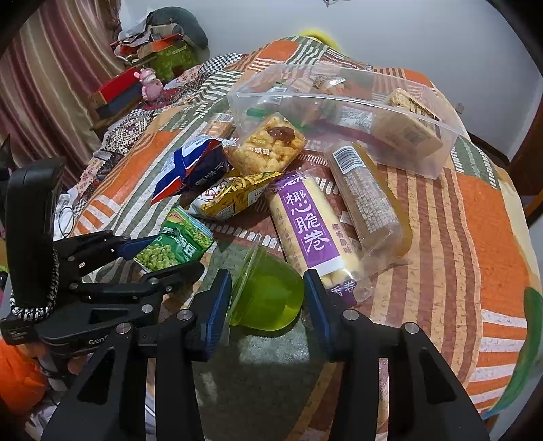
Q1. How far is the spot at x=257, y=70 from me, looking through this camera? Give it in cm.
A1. 54.4

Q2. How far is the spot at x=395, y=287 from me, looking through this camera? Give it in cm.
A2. 12.1

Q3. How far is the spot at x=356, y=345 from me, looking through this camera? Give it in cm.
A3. 6.0

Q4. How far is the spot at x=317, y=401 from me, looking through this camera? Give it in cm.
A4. 9.6

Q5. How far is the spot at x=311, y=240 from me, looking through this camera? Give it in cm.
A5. 13.1

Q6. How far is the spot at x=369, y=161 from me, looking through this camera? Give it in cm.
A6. 15.3

